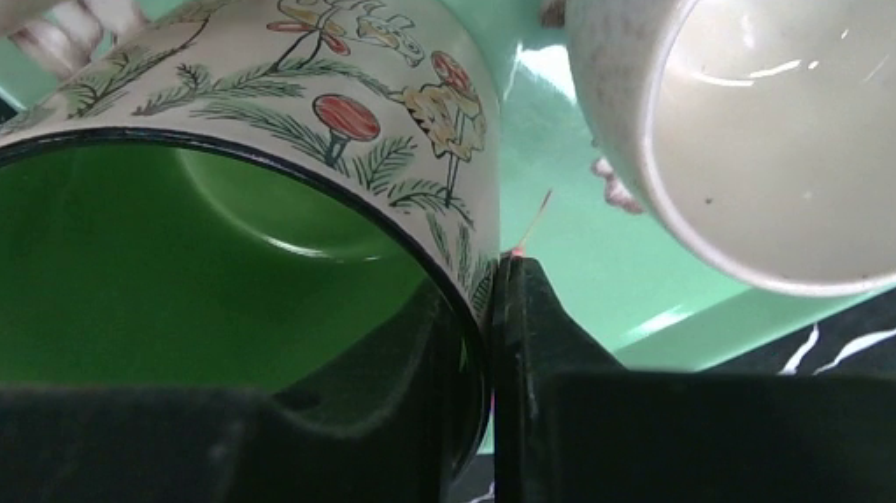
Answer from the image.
Prompt: If this picture were projected onto a screen, which side would the pale speckled cup located at (837, 44) be on for the audience in front: left or right?
Response: right

Prompt: In pixel coordinates, is x of the green cup located at (169, 272) minus x of the pale speckled cup located at (837, 44) positive or negative?
Response: negative

Prompt: If I add a logo on one half, which half keeps it off the green cup located at (169, 272), left or right?
Response: right

